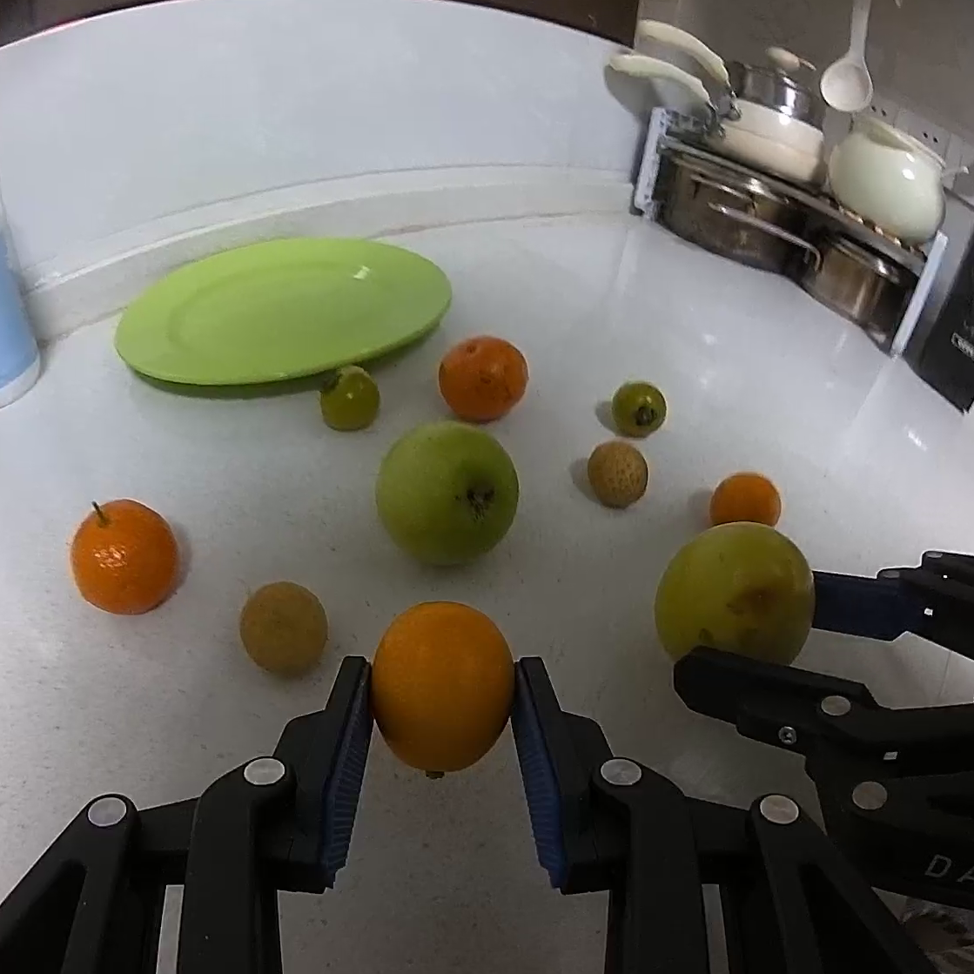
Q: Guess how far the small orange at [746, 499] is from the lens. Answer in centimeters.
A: About 19.7 centimeters from the camera.
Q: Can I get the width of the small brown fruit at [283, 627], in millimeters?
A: Looks like 28 millimeters.
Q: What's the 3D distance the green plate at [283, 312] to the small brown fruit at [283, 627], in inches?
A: Straight line: 9.8 inches.
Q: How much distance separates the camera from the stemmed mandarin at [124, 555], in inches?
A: Looks like 6.0 inches.
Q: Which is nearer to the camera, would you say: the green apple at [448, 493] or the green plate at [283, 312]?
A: The green apple is nearer.
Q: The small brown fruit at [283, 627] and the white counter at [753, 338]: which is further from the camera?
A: The white counter.
